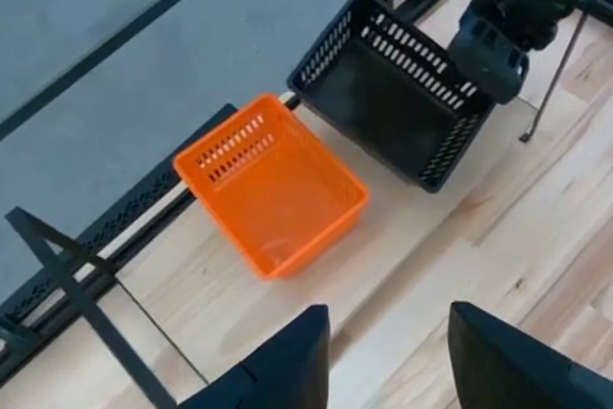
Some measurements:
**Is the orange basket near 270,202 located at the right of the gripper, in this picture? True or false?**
false

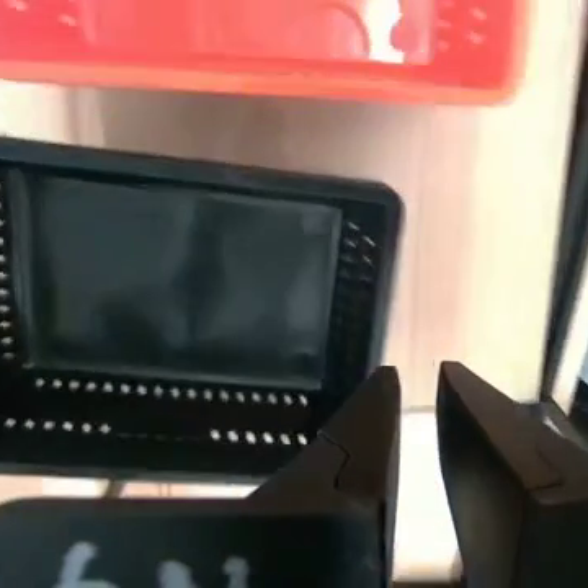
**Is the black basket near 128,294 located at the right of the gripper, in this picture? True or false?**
false

